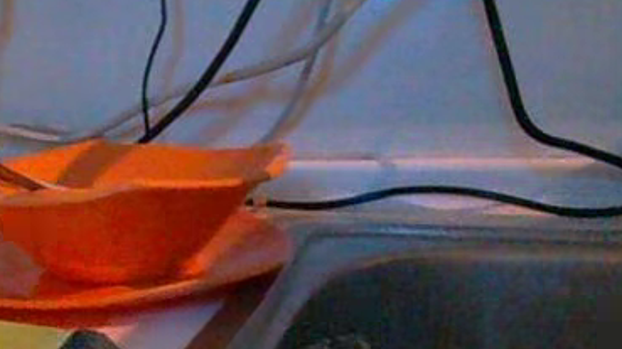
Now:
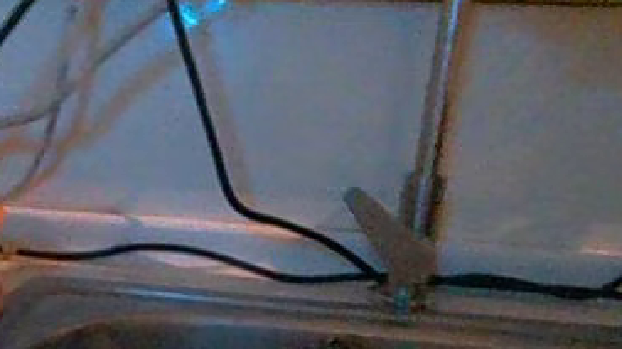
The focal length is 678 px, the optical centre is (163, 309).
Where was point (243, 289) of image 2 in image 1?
[529, 224]
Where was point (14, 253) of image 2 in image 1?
[264, 205]
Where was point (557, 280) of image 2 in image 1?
out of view
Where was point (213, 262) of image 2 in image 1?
[483, 201]
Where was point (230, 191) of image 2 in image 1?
[522, 113]
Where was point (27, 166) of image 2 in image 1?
[276, 116]
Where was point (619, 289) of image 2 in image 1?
out of view
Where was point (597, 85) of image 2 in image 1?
out of view
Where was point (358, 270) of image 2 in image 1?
out of view
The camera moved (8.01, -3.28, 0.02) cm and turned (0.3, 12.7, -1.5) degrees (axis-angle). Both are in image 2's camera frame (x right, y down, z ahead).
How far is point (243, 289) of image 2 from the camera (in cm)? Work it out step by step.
In image 1: (529, 224)
Lens distortion: small
With the camera's turn undone = (529, 224) rotated by (-0.3, -12.7, 1.5) degrees = (355, 242)
Disparity in x = 355 - 243 = 112 px
Pixels from centre = 355 - 163 = 192 px
Depth = (focal length * move right - pixels from centre * move ahead) / disparity = (678 * 8.01 - 192 * 0.02) / 112 = (5430.78 - 3.84) / 112 = 5426.94 / 112 = 48.5 cm
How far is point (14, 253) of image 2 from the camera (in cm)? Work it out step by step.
In image 1: (264, 205)
Lens distortion: small
With the camera's turn undone = (264, 205) rotated by (-0.3, -12.7, 1.5) degrees = (116, 210)
Disparity in x = 116 - 14 = 102 px
Pixels from centre = 116 - 163 = -47 px
Depth = (focal length * move right - pixels from centre * move ahead) / disparity = (678 * 8.01 - (-47) * 0.02) / 102 = (5430.78 - (-0.94)) / 102 = 5431.72 / 102 = 53.3 cm
